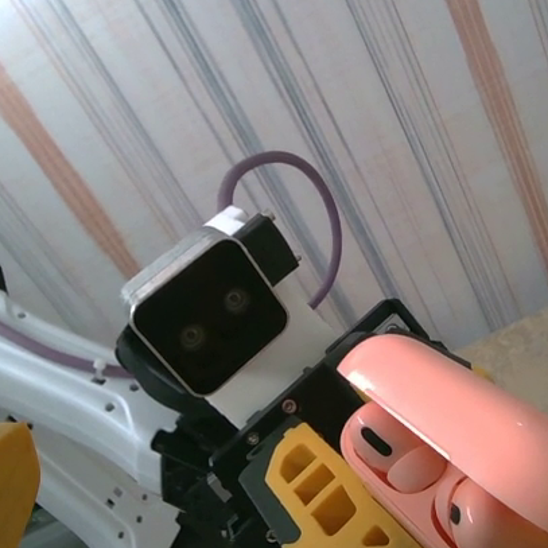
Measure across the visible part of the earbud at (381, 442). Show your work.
Physical size ≈ 2.1 cm
Endpoints: (352, 418), (432, 484)
Size in pixels = √((432 − 352)² + (484 − 418)²) = 104 px
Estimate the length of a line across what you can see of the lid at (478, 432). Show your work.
Physical size ≈ 1.6 cm
Endpoints: (454, 465), (508, 394)
Size in pixels = √((508 − 454)² + (465 − 394)²) = 89 px
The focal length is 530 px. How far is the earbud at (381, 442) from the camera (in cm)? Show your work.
Depth = focal length × physical size ÷ size in pixels = 530 × 2.1 ÷ 104 = 10.7 cm
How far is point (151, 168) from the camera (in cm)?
67.3
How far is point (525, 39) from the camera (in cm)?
63.9
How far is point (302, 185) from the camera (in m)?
0.691
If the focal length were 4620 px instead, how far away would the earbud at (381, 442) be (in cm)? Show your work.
Depth = focal length × physical size ÷ size in pixels = 4620 × 2.1 ÷ 104 = 93.3 cm
